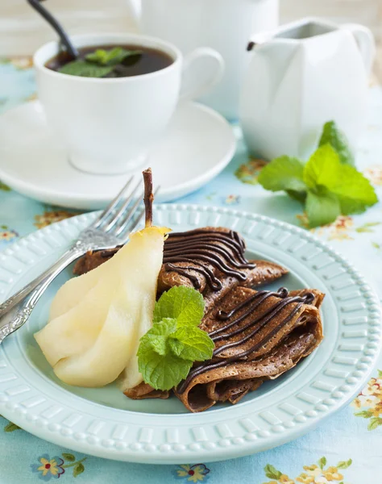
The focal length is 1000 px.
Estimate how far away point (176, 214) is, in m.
0.581
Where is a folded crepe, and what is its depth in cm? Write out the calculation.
Location: (202, 264)
Edges: (81, 257), (286, 270)
Size in pixels = √((286 - 81)² + (270 - 257)²) = 205 px
Real size ≈ 10.7 cm
Depth = focal length · real size / size in pixels = 1000 · 10.7 / 205 = 52.2 cm
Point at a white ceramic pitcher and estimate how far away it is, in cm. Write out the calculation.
Location: (305, 86)
Edges: (248, 146), (363, 27)
Size in pixels = √((363 - 248)² + (146 - 27)²) = 165 px
Real size ≈ 11.0 cm
Depth = focal length · real size / size in pixels = 1000 · 11.0 / 165 = 66.7 cm
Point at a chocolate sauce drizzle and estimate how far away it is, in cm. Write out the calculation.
Location: (251, 324)
Edges: (177, 389), (311, 294)
Size in pixels = √((311 - 177)² + (389 - 294)²) = 164 px
Real size ≈ 8.1 cm
Depth = focal length · real size / size in pixels = 1000 · 8.1 / 164 = 49.4 cm
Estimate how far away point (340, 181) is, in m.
0.627
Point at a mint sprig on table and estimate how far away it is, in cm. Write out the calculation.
Location: (322, 180)
Edges: (264, 167), (375, 192)
Size in pixels = √((375 - 264)² + (192 - 167)²) = 114 px
Real size ≈ 7.1 cm
Depth = focal length · real size / size in pixels = 1000 · 7.1 / 114 = 62.3 cm
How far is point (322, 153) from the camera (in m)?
0.622
